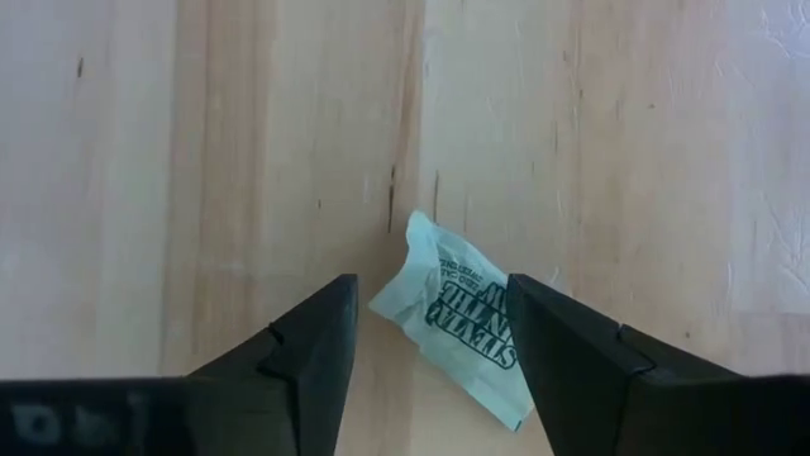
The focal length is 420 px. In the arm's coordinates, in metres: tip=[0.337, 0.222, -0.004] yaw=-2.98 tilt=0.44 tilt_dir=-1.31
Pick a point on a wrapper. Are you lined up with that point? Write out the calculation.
Wrapper: at (462, 322)
Where the gripper would land: (442, 297)
Gap right in the image ≈ 0.005 m
Gap up in the image ≈ -0.006 m
Image right, in the arm's axes = (cos(yaw), sin(yaw)) = (cos(-2.98), sin(-2.98)) = (-0.987, -0.161)
Image up, in the arm's axes = (-sin(yaw), cos(yaw)) = (0.161, -0.987)
Move = gap right × image right + gap up × image up = 0.005 × (-0.987, -0.161) + (-0.006) × (0.161, -0.987) = (-0.006, 0.005) m
Goal = tip + move = (0.337, 0.222) + (-0.006, 0.005) = (0.331, 0.227) m
Length of the move = √((-0.006)² + 0.005²) = 0.008 m
Lined up (within 0.02 m)? 0.008 < 0.02, so yes
